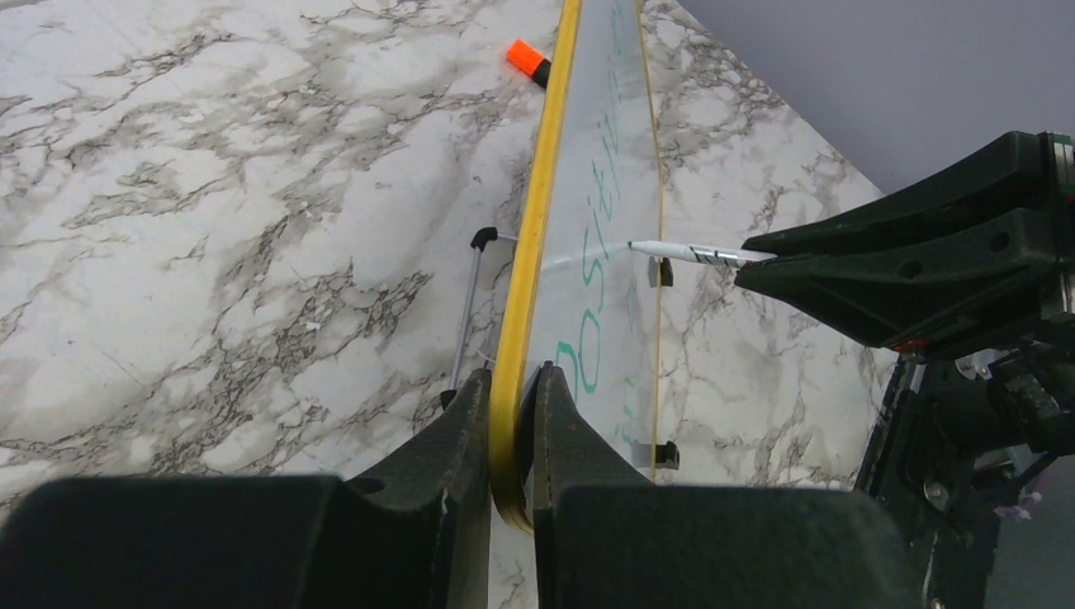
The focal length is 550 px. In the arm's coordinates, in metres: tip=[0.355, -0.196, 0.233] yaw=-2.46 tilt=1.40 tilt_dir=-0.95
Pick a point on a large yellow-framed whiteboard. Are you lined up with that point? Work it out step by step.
Large yellow-framed whiteboard: pixel (583, 294)
Where the gripper would land if lowered vertically: (516, 380)
Error right in the image ≈ 0.030 m
Error up in the image ≈ 0.043 m
Image right, in the arm's axes = (cos(yaw), sin(yaw)) = (cos(-2.46), sin(-2.46)) = (-0.777, -0.630)
Image up, in the arm's axes = (-sin(yaw), cos(yaw)) = (0.630, -0.777)
Move = error right * image right + error up * image up = 0.030 * (-0.777, -0.630) + 0.043 * (0.630, -0.777) = (0.004, -0.052) m
Goal = tip + move = (0.355, -0.196) + (0.004, -0.052) = (0.359, -0.248) m
Length of the move = sqrt(0.004^2 + (-0.052)^2) = 0.052 m
Lined up (within 0.02 m)? 0.052 >= 0.02, so no
